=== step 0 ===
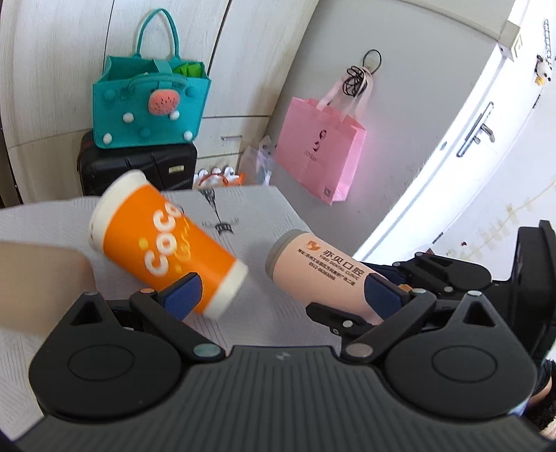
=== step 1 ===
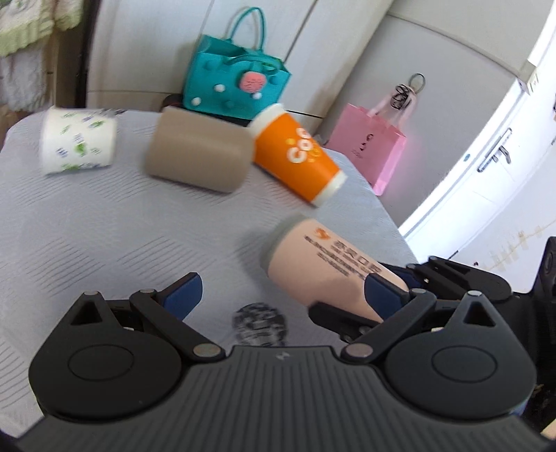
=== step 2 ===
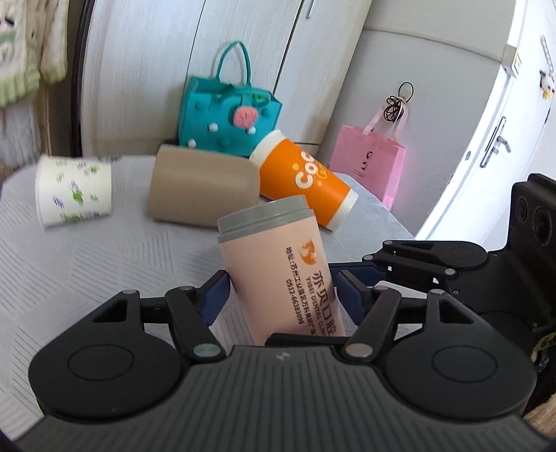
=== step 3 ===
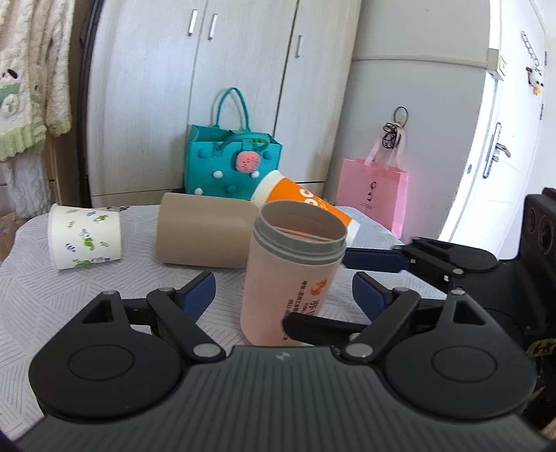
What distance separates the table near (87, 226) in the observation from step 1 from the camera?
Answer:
Somewhere near 185 mm.
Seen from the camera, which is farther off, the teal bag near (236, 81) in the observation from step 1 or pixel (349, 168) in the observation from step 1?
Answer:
The teal bag near (236, 81) in the observation from step 1, by depth.
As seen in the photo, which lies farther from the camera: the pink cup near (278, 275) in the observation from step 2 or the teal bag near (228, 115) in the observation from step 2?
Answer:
The teal bag is the farther one.
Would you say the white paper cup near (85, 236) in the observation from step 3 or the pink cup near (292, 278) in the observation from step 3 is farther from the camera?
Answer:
The white paper cup is further away.
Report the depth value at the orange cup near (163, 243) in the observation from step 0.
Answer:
I'd say 189 mm.
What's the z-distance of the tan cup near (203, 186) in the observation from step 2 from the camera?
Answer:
Its depth is about 231 mm.
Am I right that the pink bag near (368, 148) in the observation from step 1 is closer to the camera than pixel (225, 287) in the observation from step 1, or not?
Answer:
no
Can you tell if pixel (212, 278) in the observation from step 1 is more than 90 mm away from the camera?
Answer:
yes
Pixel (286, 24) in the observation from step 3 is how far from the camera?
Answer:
About 800 mm.
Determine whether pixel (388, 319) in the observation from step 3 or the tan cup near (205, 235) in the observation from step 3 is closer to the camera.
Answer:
The nearer one is pixel (388, 319) in the observation from step 3.
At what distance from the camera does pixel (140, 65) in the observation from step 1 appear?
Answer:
The camera is 649 mm from pixel (140, 65) in the observation from step 1.
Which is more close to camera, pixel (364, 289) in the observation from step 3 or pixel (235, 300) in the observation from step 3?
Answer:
It's pixel (364, 289) in the observation from step 3.
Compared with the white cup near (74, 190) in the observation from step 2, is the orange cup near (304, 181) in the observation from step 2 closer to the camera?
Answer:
no
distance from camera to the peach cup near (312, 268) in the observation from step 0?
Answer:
About 210 mm.
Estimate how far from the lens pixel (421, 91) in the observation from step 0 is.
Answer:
It's about 569 mm away.
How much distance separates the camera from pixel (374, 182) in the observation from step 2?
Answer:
902 mm, roughly.
